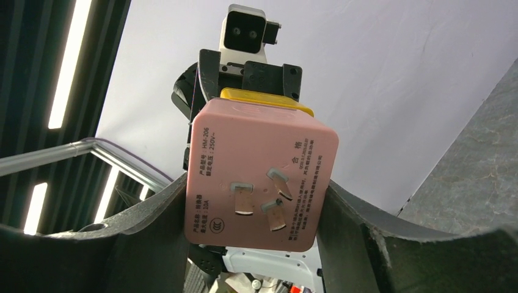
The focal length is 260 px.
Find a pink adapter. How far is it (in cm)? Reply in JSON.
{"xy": [261, 158], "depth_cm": 10.5}
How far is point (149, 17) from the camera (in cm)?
74.1
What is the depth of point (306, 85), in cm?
70.0
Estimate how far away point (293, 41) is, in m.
0.683
